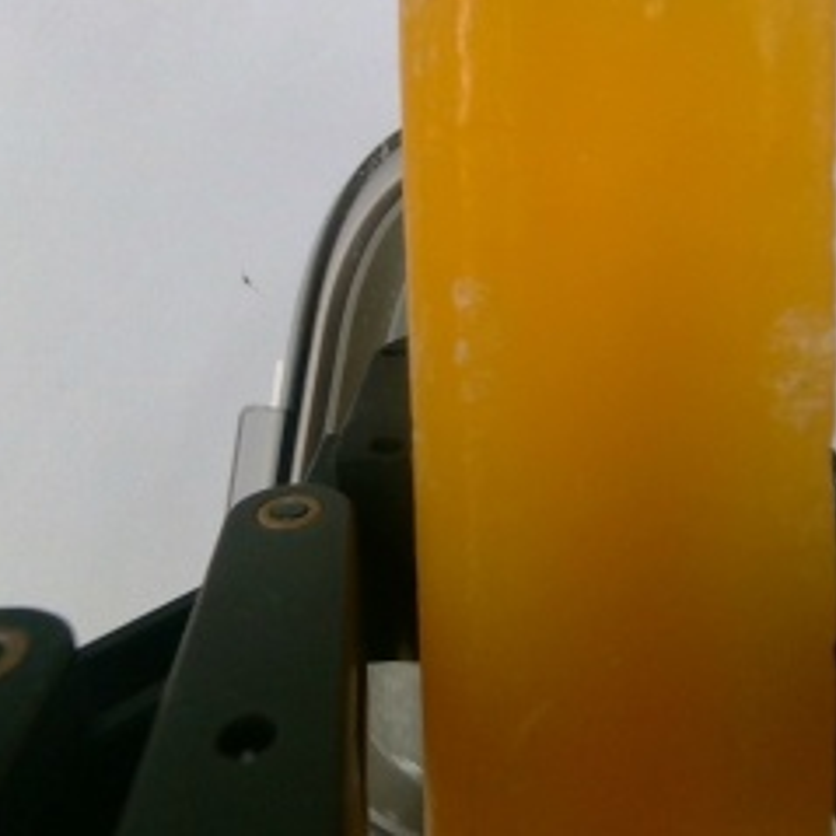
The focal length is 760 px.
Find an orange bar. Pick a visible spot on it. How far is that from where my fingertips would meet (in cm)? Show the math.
Where the fingertips would meet: at (537, 383), depth ≈ 10.8 cm
Orange bar: at (620, 117), depth ≈ 6.6 cm
Ahead = object depth − fingertip depth = 6.6 − 10.8 = -4.2 cm
Right of the fingertips ≈ 0.5 cm
Down from the fingertips ≈ -2.1 cm
Total distance = √(ahead² + right² + down²) = √((-4.2)² + 0.5² + (-2.1)²) = 4.7 cm
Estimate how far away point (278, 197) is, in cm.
18.0
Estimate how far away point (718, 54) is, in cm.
6.6
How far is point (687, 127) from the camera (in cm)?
6.6
